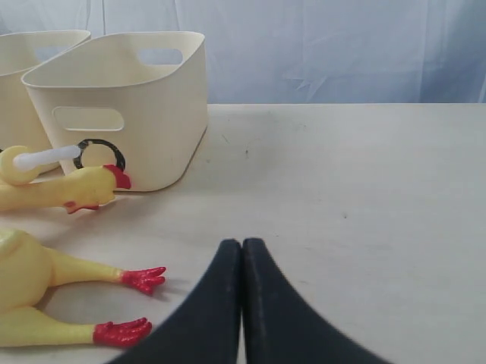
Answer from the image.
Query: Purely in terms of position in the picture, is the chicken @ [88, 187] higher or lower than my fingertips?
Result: Higher.
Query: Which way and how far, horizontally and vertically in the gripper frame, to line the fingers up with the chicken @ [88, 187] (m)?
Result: 0.163 metres left, 0.091 metres down.
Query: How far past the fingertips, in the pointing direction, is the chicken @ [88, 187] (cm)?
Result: Approx. 27.5 centimetres.
